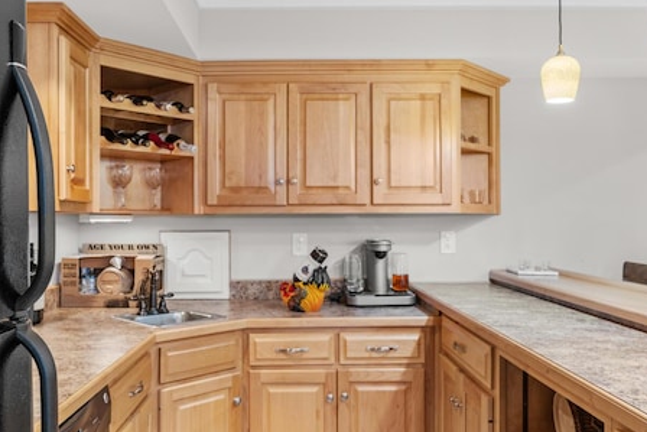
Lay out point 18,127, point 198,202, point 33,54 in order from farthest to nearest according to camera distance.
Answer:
1. point 198,202
2. point 33,54
3. point 18,127

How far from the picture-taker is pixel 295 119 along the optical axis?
2.69m

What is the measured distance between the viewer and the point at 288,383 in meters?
2.30

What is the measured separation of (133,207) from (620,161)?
9.15 feet

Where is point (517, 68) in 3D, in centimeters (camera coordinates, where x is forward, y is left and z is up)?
(298, -106, 81)

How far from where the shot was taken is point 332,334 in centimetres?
233

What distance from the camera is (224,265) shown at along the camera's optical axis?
9.60 ft

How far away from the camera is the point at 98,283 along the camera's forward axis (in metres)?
2.49

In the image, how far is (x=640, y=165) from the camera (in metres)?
3.20

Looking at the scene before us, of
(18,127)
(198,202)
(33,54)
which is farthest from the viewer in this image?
(198,202)

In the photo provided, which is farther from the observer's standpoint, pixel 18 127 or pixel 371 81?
pixel 371 81

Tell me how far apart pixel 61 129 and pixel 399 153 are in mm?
1581

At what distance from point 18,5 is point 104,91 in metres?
1.90

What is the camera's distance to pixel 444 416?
226 cm

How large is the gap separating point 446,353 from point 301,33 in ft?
5.72

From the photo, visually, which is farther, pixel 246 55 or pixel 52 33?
pixel 246 55

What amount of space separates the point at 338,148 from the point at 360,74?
15.5 inches

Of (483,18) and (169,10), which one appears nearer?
(169,10)

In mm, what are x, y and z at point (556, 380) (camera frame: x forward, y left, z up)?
(1294, -566, -402)

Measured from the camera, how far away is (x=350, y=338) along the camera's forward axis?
2.33 m

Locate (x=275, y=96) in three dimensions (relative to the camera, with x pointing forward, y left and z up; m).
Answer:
(2.70, 0.25, 0.61)

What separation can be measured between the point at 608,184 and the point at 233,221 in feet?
7.25

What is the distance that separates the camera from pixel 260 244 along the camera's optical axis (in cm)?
298
